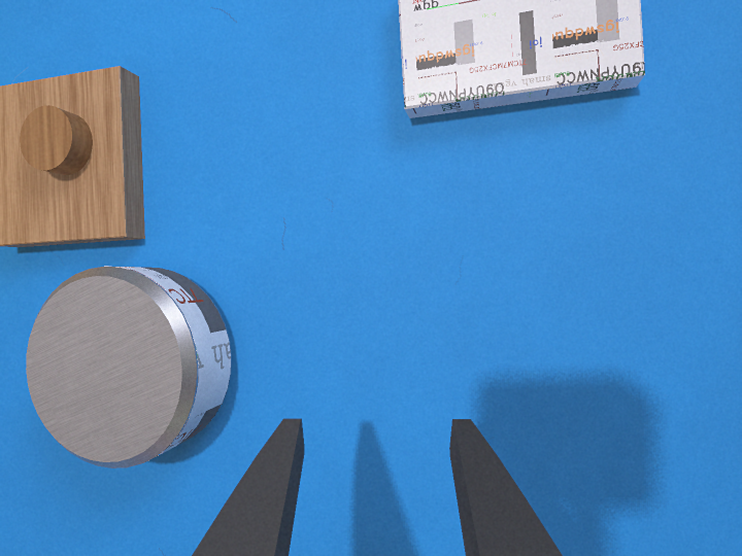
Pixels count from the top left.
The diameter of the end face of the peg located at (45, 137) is 2.9 cm.
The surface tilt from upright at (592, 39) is 90 degrees.
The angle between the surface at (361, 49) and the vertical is 90 degrees.
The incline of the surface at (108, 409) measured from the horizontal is 0 degrees.
